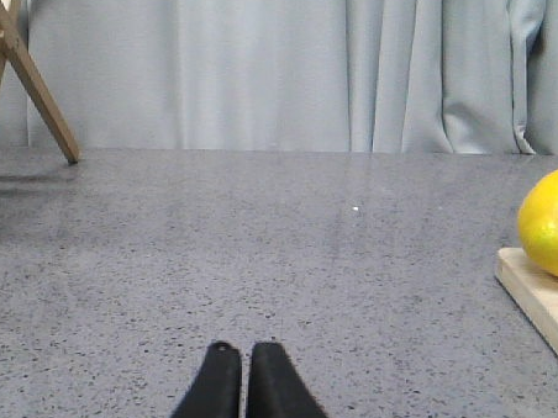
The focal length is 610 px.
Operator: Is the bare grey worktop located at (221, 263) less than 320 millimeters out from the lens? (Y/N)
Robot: N
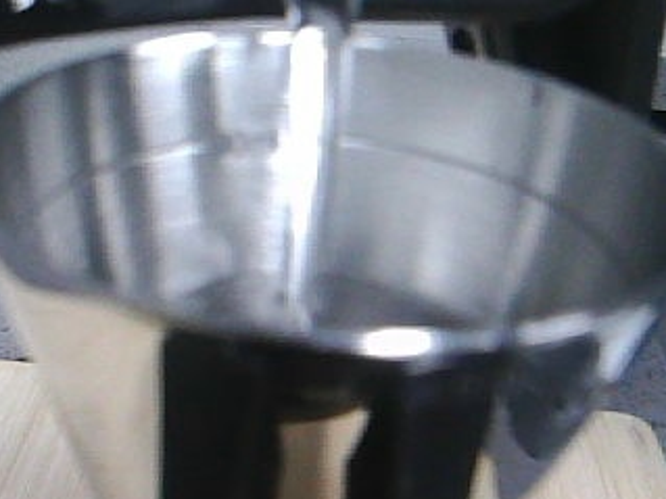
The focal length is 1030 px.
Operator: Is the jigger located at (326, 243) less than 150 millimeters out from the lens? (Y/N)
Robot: Y
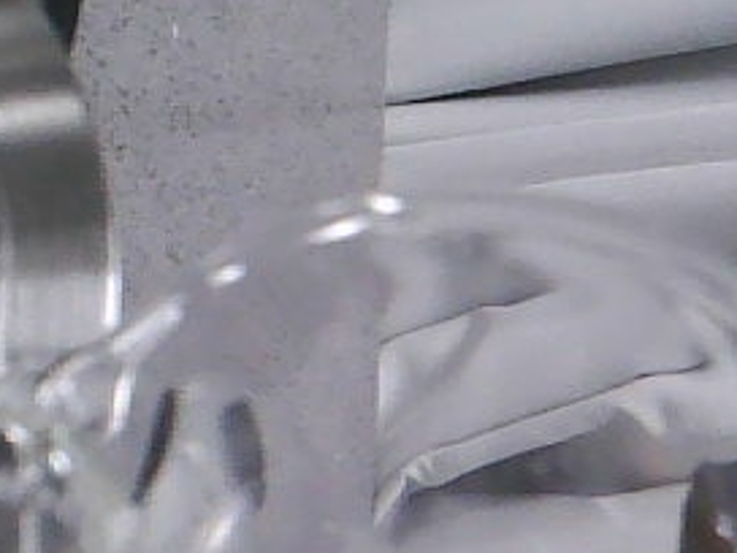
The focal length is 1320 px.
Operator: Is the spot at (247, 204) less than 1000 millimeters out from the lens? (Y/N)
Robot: Y
